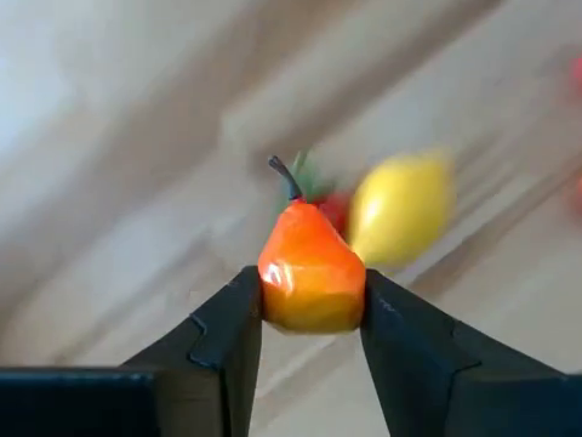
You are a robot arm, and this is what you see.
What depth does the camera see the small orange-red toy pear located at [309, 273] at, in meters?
0.093 m.
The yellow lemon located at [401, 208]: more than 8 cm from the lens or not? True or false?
True.
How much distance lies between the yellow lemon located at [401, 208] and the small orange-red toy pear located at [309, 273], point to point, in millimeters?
95 mm.
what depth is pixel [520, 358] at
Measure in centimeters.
6.2 cm.
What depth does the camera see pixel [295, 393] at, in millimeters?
211 mm.
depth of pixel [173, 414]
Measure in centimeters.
3.9 cm.
